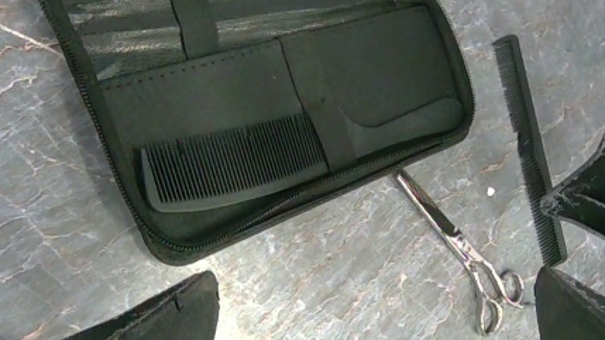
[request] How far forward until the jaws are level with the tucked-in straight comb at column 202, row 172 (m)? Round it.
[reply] approximately 0.10 m
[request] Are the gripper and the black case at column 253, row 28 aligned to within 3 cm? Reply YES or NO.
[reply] NO
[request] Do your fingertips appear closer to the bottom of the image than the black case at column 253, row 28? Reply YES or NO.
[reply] YES
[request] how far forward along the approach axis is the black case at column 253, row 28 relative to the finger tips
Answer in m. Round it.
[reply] approximately 0.17 m
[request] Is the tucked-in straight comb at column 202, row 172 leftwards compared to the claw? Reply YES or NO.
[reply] YES
